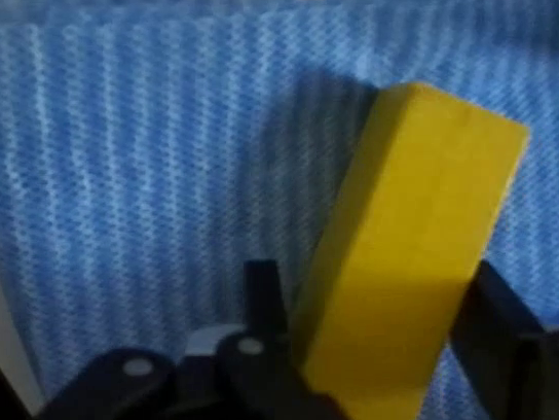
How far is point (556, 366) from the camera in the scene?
0.397ft

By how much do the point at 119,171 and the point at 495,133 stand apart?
0.248 ft

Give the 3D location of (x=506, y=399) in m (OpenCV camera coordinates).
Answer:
(0.041, 0.034, 0.139)

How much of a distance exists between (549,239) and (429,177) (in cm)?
6.1

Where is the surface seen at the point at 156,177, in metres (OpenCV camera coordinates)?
(-0.025, -0.007, 0.153)

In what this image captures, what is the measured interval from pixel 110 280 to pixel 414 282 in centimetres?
6.3

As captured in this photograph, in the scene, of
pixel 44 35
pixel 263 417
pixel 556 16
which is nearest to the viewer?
pixel 263 417

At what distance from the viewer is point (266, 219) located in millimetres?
166

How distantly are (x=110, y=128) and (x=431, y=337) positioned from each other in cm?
7.7

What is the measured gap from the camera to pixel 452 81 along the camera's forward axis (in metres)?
0.178

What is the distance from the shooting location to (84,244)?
6.01 inches

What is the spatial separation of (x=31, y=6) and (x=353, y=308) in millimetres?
88

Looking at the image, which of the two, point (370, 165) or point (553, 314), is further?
point (553, 314)

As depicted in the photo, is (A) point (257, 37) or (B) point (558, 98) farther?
(B) point (558, 98)

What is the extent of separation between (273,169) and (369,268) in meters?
0.031

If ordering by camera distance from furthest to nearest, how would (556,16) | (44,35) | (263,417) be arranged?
(556,16) → (44,35) → (263,417)

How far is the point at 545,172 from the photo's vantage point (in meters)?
0.192

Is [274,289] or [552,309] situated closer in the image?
[274,289]

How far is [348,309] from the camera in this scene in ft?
0.489

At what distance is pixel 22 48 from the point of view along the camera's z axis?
0.457 ft

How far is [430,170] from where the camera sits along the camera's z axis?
5.92 inches

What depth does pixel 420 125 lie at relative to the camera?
14.8 centimetres

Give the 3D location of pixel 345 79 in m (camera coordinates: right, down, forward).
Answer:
(0.014, -0.028, 0.161)
